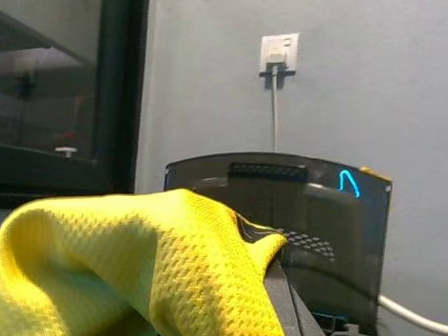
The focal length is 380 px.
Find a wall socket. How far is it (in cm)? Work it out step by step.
Location: (280, 48)
Edges: (261, 54), (296, 54)
Size in pixels = 296 - 261 = 35 px
Real size ≈ 7.8 cm
Distance from the camera = focal length · real size / size in pixels = 380 · 7.8 / 35 = 84.7 cm
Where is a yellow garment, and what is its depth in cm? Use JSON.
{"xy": [87, 276], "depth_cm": 7.9}
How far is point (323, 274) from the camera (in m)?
0.686
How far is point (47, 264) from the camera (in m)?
0.081
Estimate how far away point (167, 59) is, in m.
0.976
